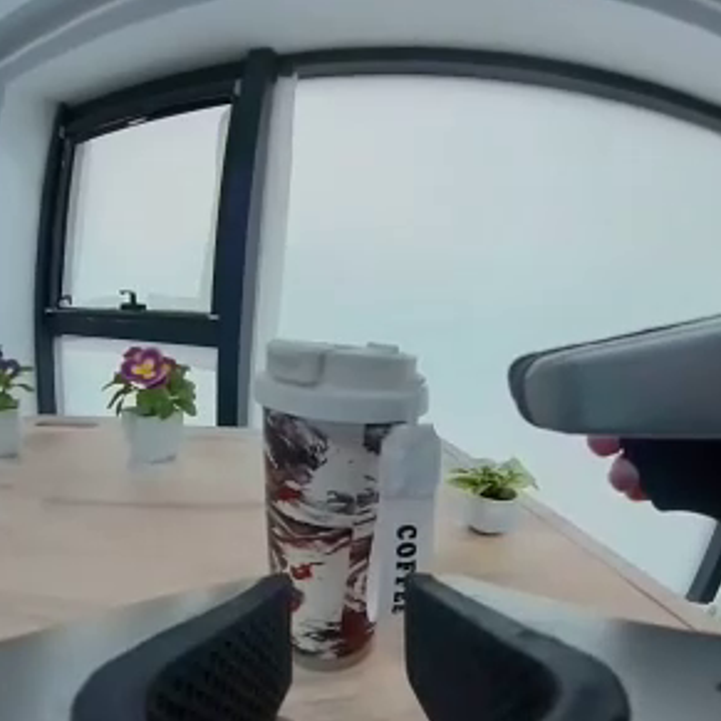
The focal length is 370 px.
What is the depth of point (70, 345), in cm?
132.5
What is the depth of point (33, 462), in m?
0.412
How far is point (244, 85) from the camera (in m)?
0.931
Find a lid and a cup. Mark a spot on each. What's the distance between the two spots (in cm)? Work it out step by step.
Lid: at (310, 380), depth ≈ 15.1 cm
Cup: at (348, 454), depth ≈ 15.4 cm
Gap across the image ≈ 3.4 cm
Depth gap = 15.4 - 15.1 = 0.3 cm
Straight-line distance = sqrt(gap across the image^2 + depth gap^2) = sqrt(3.4^2 + 0.3^2) = 3.4 cm
